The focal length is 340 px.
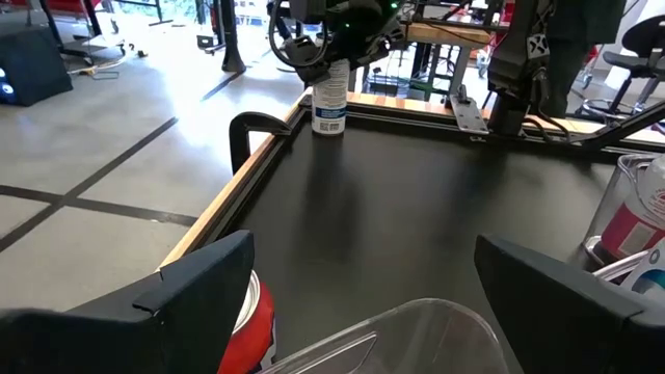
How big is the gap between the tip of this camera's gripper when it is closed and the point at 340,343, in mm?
78

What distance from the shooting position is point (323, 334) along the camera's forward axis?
0.276m

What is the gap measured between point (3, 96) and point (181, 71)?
1337 millimetres

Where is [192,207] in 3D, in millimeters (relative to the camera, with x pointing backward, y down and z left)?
(-1635, 82, 697)

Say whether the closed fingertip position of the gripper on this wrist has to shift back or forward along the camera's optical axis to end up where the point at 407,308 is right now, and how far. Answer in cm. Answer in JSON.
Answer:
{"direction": "forward", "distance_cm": 6.6}

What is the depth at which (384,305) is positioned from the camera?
11.94 inches

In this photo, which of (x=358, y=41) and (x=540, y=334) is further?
(x=358, y=41)

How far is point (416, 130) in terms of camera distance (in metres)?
0.616

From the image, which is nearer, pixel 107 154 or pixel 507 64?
pixel 507 64

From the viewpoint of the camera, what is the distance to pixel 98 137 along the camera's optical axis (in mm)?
2114

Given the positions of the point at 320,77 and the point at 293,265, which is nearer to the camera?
the point at 293,265

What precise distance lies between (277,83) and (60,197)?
2019 millimetres

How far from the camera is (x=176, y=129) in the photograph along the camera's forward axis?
89.36 inches

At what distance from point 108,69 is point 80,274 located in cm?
268.4

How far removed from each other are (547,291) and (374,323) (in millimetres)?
109

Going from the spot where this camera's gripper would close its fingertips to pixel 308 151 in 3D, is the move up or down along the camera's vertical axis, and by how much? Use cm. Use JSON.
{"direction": "up", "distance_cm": 8.1}

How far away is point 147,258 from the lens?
1.349 metres

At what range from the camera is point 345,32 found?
0.411m

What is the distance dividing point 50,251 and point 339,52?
60.00 inches

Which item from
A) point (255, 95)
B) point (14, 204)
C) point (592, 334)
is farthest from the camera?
point (255, 95)

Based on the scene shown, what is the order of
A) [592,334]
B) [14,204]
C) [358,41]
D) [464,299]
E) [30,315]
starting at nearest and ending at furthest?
[30,315] → [592,334] → [464,299] → [358,41] → [14,204]

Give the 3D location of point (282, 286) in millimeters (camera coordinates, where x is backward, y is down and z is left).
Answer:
(-314, 89, 50)

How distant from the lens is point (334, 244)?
14.36 inches

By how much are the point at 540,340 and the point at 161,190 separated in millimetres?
1889

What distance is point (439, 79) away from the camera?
267.3 centimetres

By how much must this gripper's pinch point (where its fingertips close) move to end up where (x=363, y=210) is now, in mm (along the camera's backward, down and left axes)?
(-307, 6, -24)

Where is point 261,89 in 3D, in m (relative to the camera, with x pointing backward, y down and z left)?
(-2.992, -0.895, 0.663)
